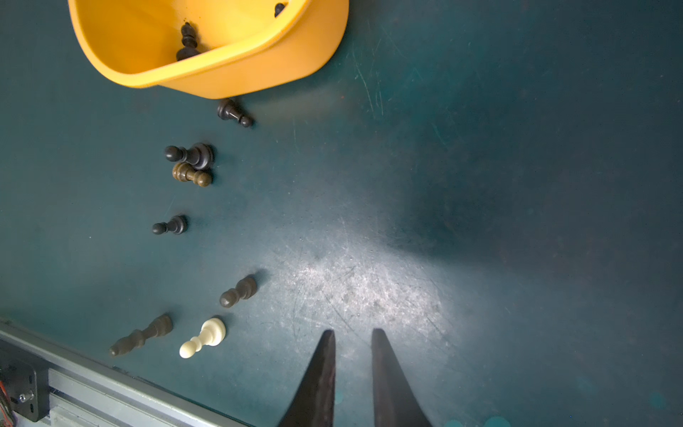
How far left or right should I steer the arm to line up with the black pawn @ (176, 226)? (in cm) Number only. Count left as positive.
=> 15.0
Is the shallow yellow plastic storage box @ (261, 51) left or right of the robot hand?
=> left
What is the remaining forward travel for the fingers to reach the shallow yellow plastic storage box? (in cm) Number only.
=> 7.7
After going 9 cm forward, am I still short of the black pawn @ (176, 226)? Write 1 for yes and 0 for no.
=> 1
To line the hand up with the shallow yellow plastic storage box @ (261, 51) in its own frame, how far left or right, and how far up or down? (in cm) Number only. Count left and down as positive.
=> 4.3, -10.1
